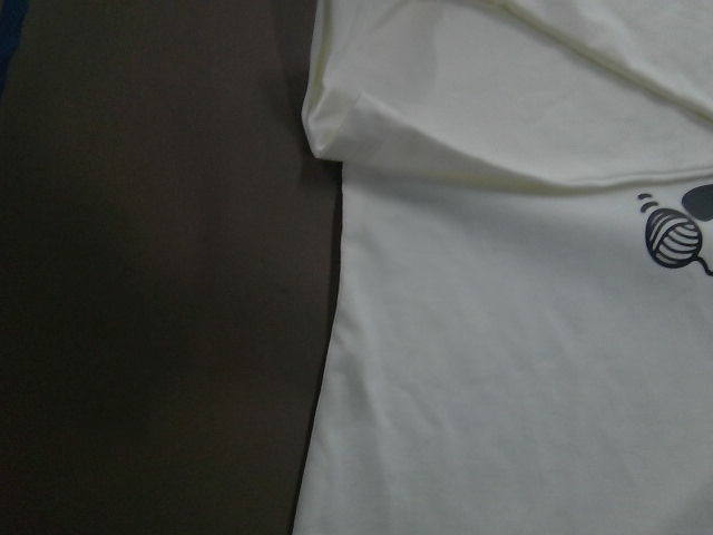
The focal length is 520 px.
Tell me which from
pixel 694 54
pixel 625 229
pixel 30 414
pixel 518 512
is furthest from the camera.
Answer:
pixel 694 54

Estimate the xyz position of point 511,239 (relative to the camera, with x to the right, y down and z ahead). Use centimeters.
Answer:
(7.2, -1.5, 24.2)

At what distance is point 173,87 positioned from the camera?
22.4 centimetres

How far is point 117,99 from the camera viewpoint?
0.721 ft

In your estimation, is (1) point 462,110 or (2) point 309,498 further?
(1) point 462,110

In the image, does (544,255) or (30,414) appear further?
(544,255)

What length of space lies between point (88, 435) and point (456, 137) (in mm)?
202

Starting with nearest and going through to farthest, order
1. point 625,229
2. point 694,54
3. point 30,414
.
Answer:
point 30,414
point 625,229
point 694,54

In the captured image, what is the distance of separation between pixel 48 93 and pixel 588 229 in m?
0.248

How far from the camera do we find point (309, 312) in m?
0.223

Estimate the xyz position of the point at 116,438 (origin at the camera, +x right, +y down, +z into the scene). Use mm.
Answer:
(-95, 66, 204)

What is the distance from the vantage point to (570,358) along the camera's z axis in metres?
0.239

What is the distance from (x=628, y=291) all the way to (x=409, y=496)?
14.1 centimetres

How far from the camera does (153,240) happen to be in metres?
0.215

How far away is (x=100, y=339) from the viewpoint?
20.7cm

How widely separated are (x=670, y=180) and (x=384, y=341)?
0.167m

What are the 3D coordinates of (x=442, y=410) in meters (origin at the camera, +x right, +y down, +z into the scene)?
(0.037, 0.061, 0.226)

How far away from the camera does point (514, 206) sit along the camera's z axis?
0.244 metres

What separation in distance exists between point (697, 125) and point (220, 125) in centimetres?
23.9

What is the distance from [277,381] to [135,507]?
73 millimetres

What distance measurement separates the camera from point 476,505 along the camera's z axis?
8.81 inches

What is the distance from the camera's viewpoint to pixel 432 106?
0.243 m

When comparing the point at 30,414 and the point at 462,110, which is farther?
the point at 462,110
